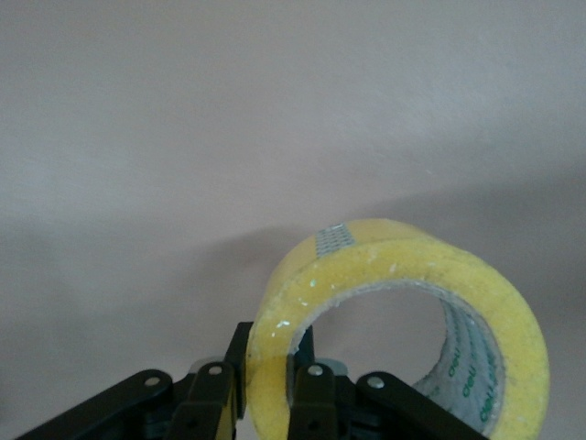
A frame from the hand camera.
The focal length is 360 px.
The surface at (180, 199) or the roll near (394, 247): which one is farther away from the camera? Answer in JSON.
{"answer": "surface at (180, 199)"}
Estimate depth: the surface at (172, 346). I need it in centimetres. Answer in JSON.
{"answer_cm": 27.2}
Tell me the distance from the viewpoint to the surface at (405, 105). I need it in centimetres. Answer in JSON.
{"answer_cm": 26.7}
How far away does the surface at (424, 93) sit from the point where this was shot, in centimetres? Answer in JSON.
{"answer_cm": 26.8}
What depth does the camera see the surface at (43, 335) at, in centimetres? Answer in JSON.
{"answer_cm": 25.9}
Depth to the surface at (299, 240), please. I need it in centimetres. Answer in JSON.
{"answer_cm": 27.2}
What's the z-distance of the surface at (554, 15) from the camera, in centimetres? Answer in JSON.
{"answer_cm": 27.2}
